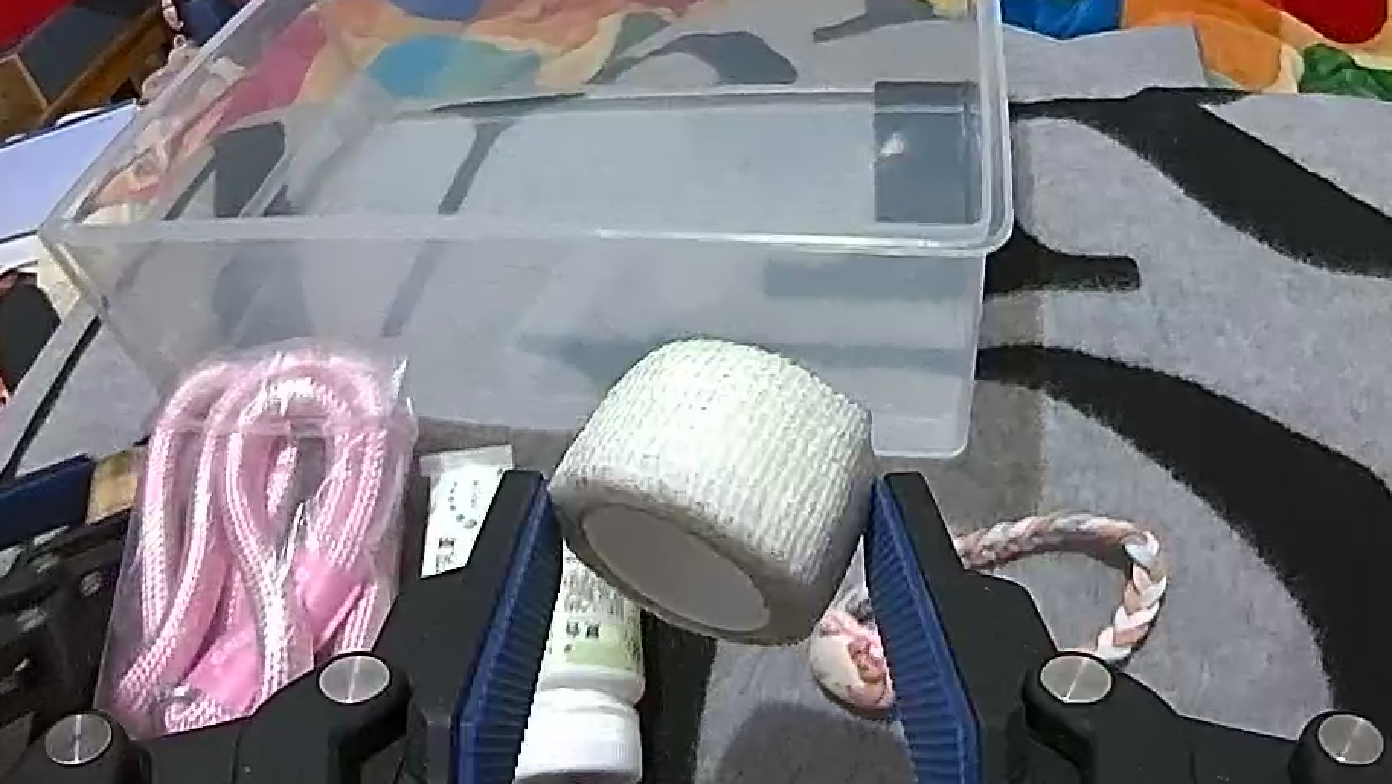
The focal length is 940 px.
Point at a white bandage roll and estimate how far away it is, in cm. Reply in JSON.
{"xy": [714, 510], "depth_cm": 10.2}
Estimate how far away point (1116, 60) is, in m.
0.481
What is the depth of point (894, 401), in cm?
19.9
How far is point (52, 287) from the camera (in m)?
0.712
